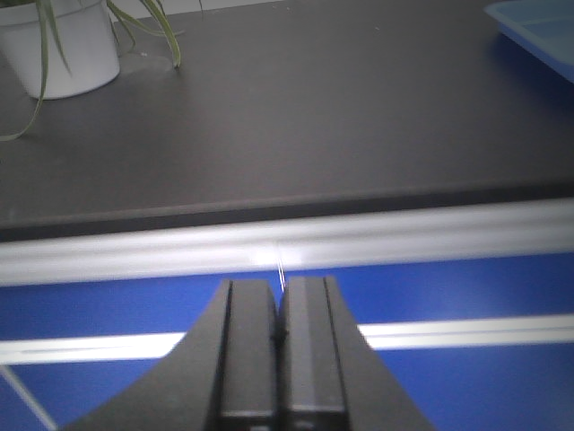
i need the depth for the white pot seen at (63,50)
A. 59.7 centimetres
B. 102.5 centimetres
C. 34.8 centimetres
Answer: A
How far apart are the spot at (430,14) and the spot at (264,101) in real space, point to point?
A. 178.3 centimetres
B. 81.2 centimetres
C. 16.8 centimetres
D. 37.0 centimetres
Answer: D
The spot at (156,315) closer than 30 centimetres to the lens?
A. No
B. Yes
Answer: A
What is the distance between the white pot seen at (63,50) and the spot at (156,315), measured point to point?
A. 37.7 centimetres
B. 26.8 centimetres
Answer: A
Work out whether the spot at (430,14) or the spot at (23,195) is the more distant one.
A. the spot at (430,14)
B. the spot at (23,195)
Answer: A
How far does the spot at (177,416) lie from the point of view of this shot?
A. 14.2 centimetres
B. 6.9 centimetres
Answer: B
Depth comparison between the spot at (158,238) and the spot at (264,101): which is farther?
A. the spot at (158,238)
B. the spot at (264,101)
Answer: B
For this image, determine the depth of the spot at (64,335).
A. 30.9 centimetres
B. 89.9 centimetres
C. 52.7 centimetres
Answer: C
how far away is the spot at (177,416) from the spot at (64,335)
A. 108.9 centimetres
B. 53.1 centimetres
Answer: B
